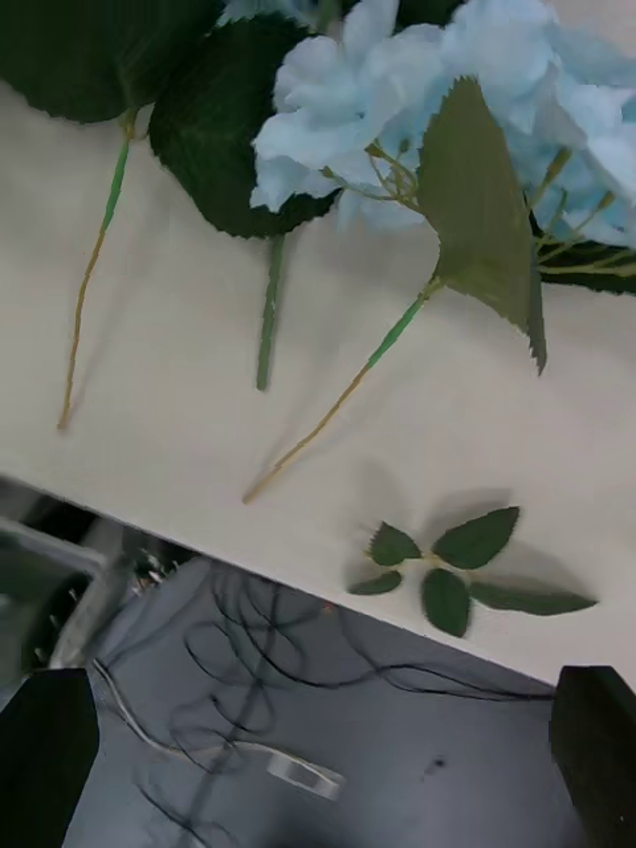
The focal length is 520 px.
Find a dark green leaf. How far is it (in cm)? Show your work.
Position in the image: (476, 543)
Edge pixels: (442, 557), (513, 527)
Apparent size = √((513 − 442)² + (557 − 527)²) = 77 px
Actual size ≈ 4.7 cm
Depth = focal length × actual size / apparent size = 520 × 4.7 / 77 = 31.7 cm
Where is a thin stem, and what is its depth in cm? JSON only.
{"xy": [414, 310], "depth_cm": 25.6}
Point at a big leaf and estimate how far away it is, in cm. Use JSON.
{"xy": [208, 122], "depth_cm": 21.7}
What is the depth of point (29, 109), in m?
0.272
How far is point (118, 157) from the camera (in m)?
0.272
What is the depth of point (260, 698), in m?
1.504
